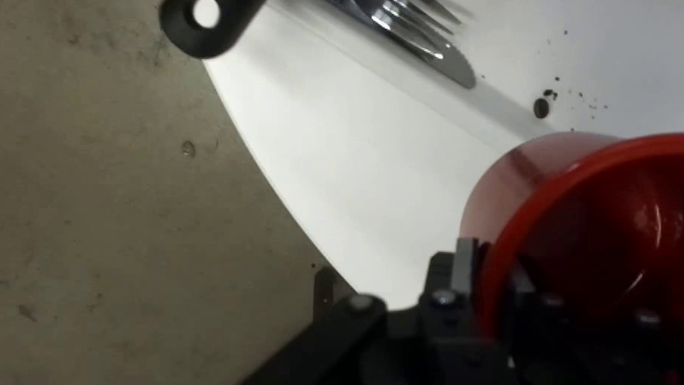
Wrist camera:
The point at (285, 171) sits 0.340 m from the camera.
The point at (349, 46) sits 0.282 m from the camera.
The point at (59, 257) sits 1.273 m from the camera.
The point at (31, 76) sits 1.140 m from the camera.
